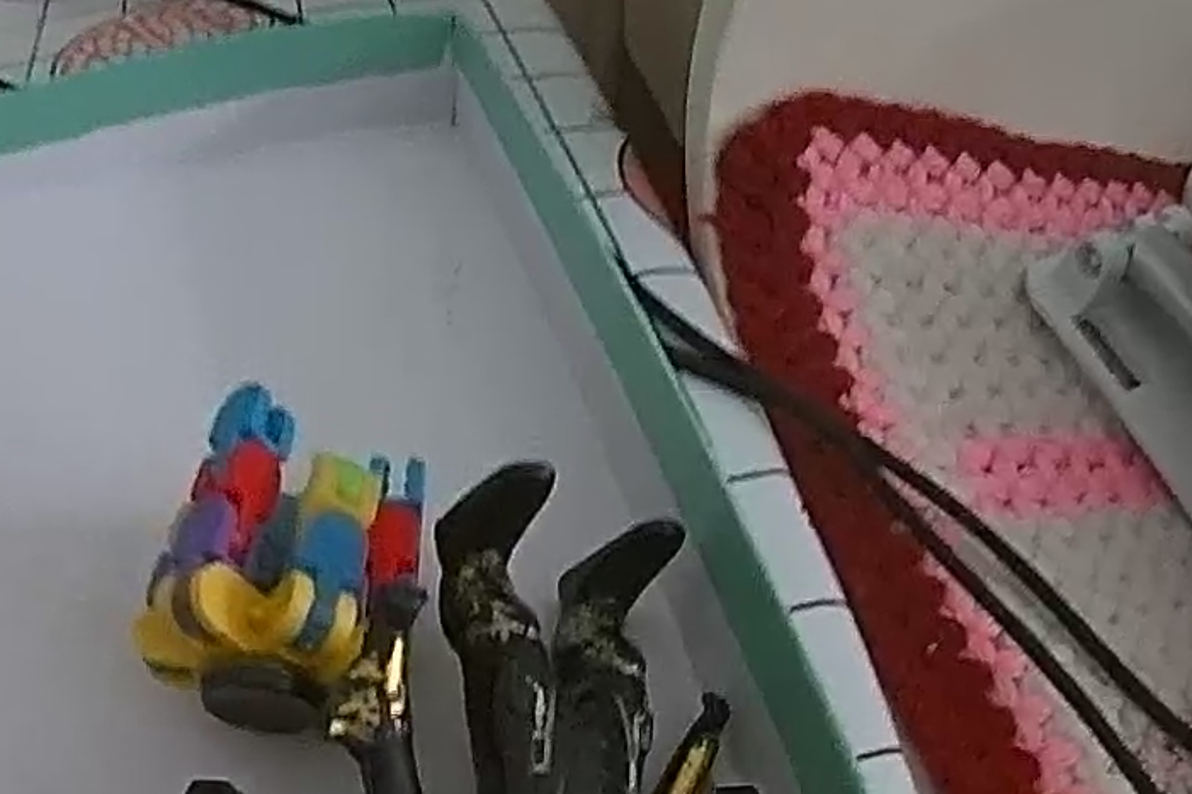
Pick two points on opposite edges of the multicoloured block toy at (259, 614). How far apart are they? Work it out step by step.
Actual size ≈ 3.9 cm
Endpoints: (214, 712), (334, 455)
Size in the image = √((334 - 214)² + (712 - 455)²) = 284 px
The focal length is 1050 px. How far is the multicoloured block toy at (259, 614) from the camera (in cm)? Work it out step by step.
Depth = focal length · actual size / size in the image = 1050 · 3.9 / 284 = 14.4 cm
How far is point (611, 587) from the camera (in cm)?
15.5
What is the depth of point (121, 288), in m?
0.215
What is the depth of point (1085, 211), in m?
0.237
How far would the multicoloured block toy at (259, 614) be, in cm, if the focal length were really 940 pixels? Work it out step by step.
Depth = focal length · actual size / size in the image = 940 · 3.9 / 284 = 12.9 cm
